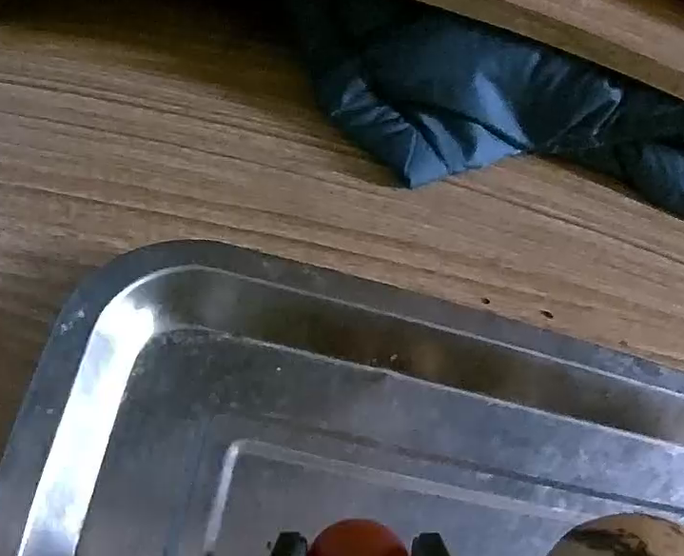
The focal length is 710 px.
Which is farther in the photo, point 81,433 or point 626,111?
point 626,111

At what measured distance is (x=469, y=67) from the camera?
24.4 centimetres

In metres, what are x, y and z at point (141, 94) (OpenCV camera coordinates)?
(-0.075, -0.071, 0.254)

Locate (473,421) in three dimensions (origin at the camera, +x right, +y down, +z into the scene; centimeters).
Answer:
(3.8, 4.1, 20.0)

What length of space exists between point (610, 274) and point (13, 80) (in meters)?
0.240

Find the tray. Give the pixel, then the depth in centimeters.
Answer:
(48, 445), 15.5 centimeters

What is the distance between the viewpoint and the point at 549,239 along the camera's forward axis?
255 mm

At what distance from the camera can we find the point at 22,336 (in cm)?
18.7

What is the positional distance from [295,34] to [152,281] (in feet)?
0.502

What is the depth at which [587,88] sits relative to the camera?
0.248 m

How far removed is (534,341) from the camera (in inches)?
8.11

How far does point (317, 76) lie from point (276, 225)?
70 mm

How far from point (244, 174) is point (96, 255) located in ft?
0.196

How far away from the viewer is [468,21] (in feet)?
0.788

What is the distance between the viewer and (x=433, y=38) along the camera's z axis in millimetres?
242

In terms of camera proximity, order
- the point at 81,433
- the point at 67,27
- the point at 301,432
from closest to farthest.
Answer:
the point at 81,433 < the point at 301,432 < the point at 67,27

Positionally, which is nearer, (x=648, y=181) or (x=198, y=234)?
(x=198, y=234)

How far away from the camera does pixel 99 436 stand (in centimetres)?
17.2
